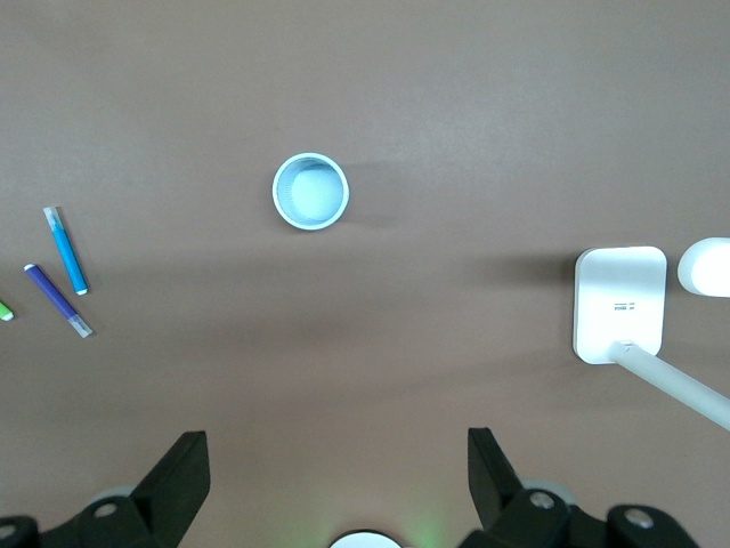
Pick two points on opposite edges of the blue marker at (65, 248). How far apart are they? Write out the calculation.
Physical size ≈ 13.2 cm
Edge pixels: (49, 207), (83, 293)
Apparent size = √((83 - 49)² + (293 - 207)²) = 92 px
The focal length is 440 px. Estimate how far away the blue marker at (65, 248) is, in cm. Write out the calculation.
Depth = focal length × physical size / apparent size = 440 × 13.2 / 92 = 63.1 cm
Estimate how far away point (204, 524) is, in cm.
73.0
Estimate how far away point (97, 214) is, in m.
0.634
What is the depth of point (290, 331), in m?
0.658
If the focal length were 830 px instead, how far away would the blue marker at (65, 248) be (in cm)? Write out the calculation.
Depth = focal length × physical size / apparent size = 830 × 13.2 / 92 = 119.1 cm
